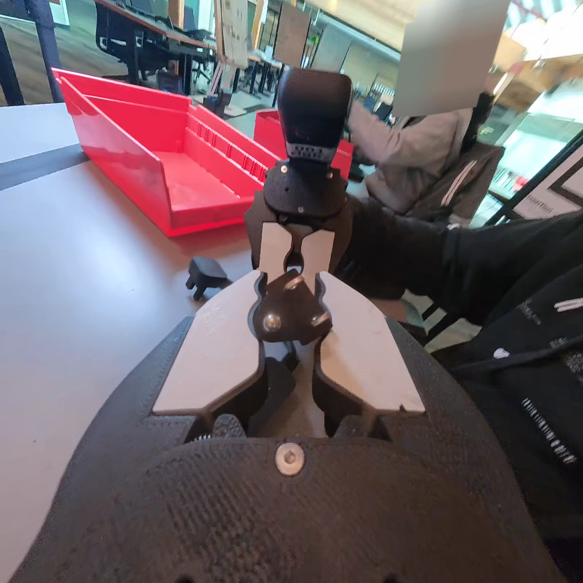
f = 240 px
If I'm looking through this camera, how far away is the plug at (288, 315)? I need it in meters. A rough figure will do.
0.09m

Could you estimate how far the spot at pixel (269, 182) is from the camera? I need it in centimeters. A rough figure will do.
22cm

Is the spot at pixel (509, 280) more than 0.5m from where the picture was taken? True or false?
False

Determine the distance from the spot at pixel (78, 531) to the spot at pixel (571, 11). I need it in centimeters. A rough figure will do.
738cm

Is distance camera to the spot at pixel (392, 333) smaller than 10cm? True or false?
True

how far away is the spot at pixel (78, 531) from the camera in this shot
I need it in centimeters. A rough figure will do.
4cm

